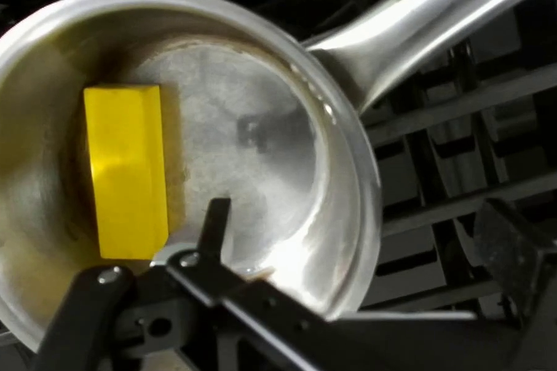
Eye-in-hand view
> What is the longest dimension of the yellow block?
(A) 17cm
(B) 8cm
(B) 8cm
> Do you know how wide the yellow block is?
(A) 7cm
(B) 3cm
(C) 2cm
(B) 3cm
